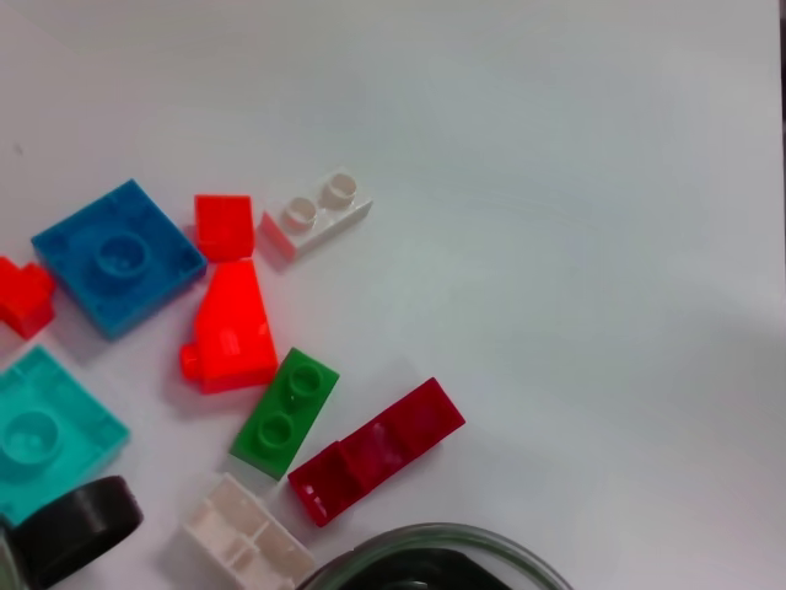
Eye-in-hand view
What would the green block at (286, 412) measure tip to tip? 3.1 cm
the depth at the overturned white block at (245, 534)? 18.1 cm
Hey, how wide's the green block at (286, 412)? 1.5 cm
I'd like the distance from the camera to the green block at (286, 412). 19.5 cm
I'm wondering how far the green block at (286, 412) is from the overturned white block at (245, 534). 3.1 cm
